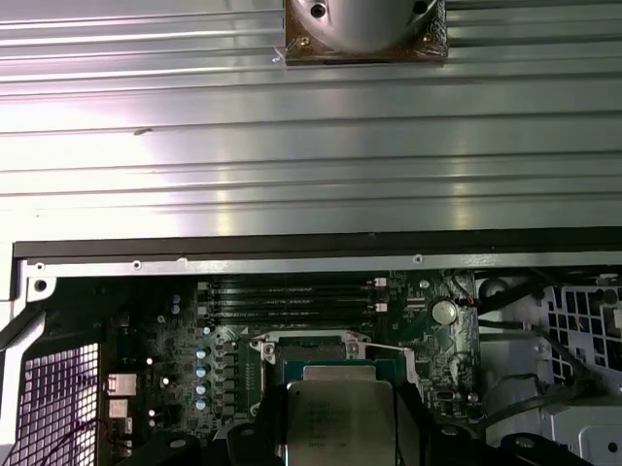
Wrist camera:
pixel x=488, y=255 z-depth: 18 cm
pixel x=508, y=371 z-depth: 33 cm
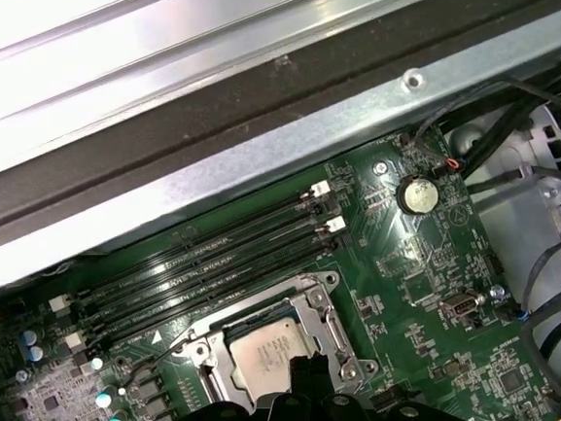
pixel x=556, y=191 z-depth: 24 cm
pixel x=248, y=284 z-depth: 22 cm
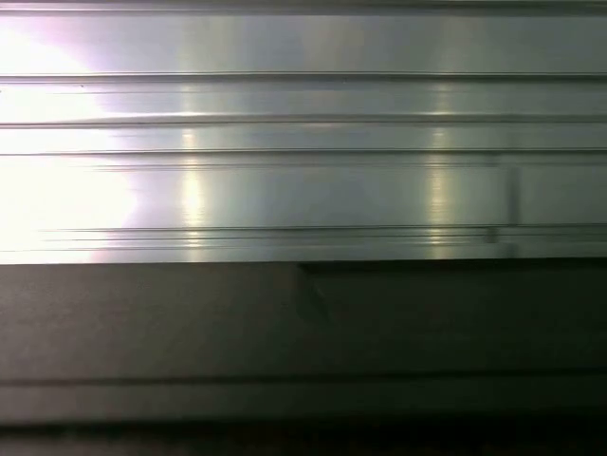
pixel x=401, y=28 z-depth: 19 cm
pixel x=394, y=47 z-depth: 19 cm
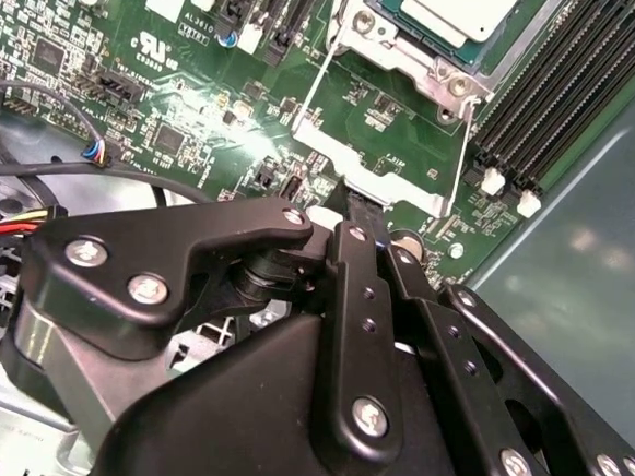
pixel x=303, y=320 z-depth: 9 cm
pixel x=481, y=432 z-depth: 7 cm
